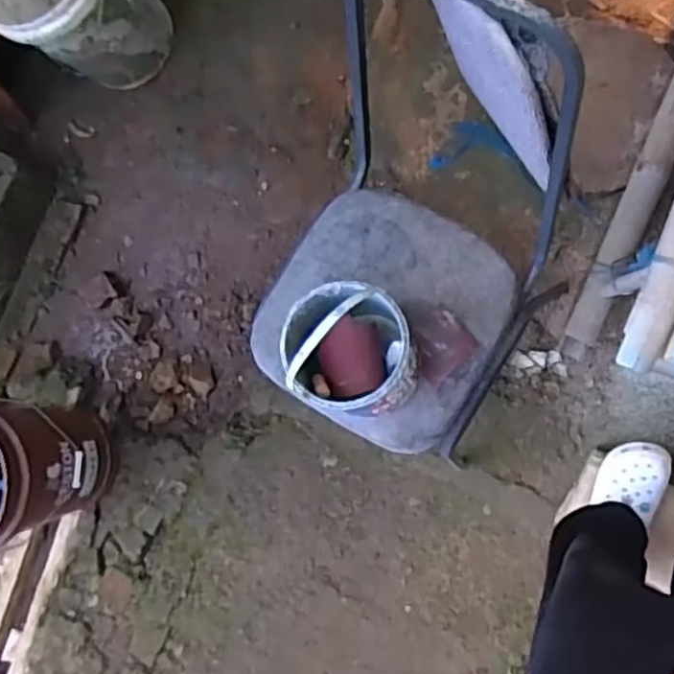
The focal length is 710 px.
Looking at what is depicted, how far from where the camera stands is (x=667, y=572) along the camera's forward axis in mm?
1190

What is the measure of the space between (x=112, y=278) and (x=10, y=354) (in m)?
0.33

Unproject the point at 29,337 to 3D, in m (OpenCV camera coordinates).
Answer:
(-0.776, 0.000, 1.912)

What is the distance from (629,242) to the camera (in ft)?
4.51

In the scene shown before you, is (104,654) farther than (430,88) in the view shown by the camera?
Yes

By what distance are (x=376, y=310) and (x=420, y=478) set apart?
697 mm

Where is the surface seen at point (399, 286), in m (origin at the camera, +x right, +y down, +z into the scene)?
(0.108, -0.088, 1.209)

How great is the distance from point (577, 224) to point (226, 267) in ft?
2.80

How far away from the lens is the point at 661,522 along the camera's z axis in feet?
4.08

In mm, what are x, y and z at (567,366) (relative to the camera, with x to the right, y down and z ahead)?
(506, 65, 1518)

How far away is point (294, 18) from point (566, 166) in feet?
3.34

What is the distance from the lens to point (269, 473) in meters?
1.69

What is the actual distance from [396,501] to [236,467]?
0.39 metres

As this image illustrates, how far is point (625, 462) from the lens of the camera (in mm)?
1248

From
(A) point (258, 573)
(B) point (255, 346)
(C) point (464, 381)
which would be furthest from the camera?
(A) point (258, 573)

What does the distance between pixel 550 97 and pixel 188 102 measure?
1.17 metres

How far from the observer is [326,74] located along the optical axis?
1.72 metres

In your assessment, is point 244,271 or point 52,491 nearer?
point 52,491

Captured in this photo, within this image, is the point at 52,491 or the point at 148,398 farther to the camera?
the point at 148,398

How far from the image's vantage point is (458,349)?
1.16 m

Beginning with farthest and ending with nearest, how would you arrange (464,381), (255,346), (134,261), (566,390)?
(134,261) > (566,390) > (255,346) > (464,381)

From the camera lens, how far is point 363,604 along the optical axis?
1.62 m

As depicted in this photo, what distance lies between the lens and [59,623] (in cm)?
182.1
